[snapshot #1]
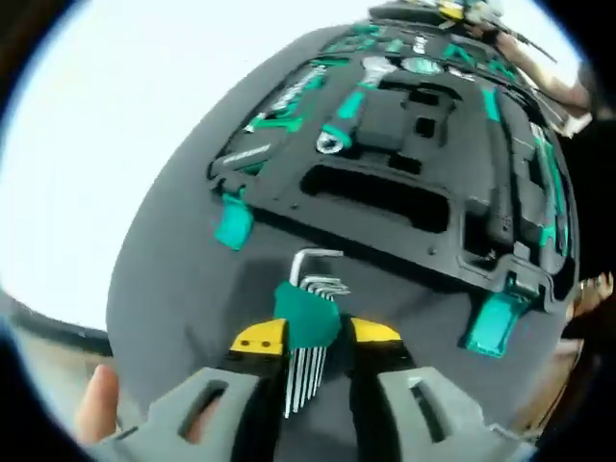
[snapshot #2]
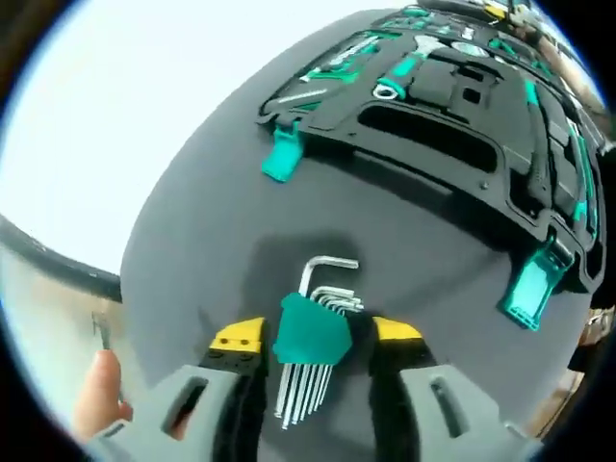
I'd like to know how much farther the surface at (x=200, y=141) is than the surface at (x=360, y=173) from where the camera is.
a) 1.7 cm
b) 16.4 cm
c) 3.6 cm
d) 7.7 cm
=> b
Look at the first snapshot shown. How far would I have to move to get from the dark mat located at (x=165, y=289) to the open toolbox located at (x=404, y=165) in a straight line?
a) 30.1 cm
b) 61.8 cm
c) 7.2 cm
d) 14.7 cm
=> a
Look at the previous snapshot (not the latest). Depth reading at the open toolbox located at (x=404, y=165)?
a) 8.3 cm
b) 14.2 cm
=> b
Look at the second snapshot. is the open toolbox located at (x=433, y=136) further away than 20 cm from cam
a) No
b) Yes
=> a
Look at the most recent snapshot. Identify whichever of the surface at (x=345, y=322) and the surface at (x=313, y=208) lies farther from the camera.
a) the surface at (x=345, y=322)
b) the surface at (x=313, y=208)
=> b
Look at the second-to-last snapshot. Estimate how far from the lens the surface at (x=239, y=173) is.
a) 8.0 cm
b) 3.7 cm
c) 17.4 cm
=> c
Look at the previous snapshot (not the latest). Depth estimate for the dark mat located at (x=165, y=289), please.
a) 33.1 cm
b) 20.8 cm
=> b
